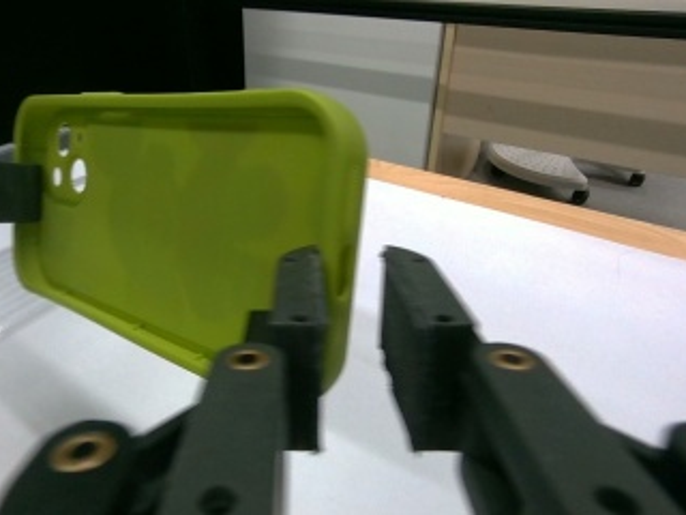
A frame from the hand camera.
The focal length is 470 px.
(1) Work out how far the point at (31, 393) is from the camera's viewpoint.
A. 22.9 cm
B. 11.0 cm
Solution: A. 22.9 cm
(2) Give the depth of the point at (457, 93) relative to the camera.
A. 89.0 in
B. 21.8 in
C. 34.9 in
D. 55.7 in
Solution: D. 55.7 in
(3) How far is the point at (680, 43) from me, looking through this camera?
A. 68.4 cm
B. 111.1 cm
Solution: B. 111.1 cm
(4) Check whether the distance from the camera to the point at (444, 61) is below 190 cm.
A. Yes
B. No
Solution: A. Yes
